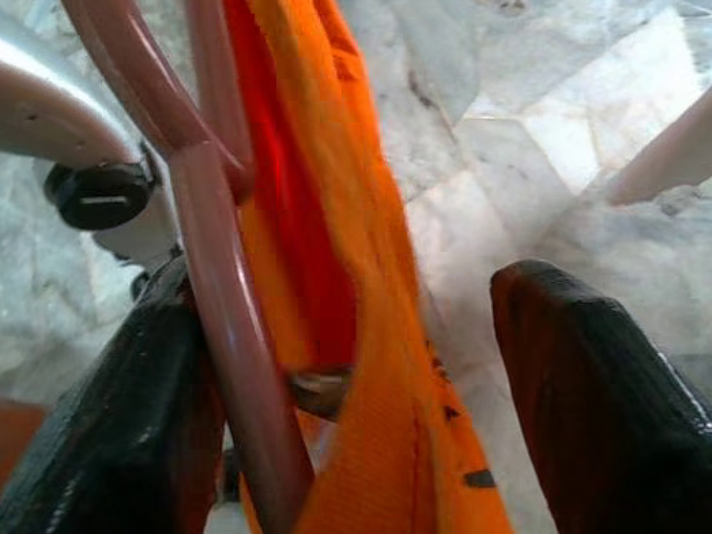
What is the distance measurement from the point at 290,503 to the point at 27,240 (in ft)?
3.163

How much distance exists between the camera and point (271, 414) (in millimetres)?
69

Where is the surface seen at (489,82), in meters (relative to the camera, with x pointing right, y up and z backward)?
(0.229, 0.315, -0.941)

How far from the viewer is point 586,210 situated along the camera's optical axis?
85.8 cm

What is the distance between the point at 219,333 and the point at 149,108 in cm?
3.2

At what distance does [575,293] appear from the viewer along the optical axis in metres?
0.076

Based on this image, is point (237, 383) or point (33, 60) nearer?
point (237, 383)

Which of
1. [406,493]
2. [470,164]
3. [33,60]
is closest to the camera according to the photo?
[406,493]

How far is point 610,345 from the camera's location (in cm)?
6.5

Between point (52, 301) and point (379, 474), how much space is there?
0.909m

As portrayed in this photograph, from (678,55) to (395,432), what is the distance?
111.6cm

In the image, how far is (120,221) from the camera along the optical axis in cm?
47.3

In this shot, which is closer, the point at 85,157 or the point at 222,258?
the point at 222,258

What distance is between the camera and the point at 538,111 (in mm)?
920

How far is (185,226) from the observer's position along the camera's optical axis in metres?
0.075

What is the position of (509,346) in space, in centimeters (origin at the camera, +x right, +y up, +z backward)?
(2.5, -1.3, -9.1)

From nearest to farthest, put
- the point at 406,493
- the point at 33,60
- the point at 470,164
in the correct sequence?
the point at 406,493 < the point at 33,60 < the point at 470,164

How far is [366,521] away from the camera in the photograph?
62 millimetres

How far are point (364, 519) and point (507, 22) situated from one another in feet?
3.503

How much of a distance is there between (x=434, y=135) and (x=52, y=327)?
0.665 metres

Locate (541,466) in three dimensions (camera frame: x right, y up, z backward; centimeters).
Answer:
(2.6, -2.8, -7.7)

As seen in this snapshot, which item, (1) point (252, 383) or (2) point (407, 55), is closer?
(1) point (252, 383)

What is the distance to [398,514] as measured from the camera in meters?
0.063
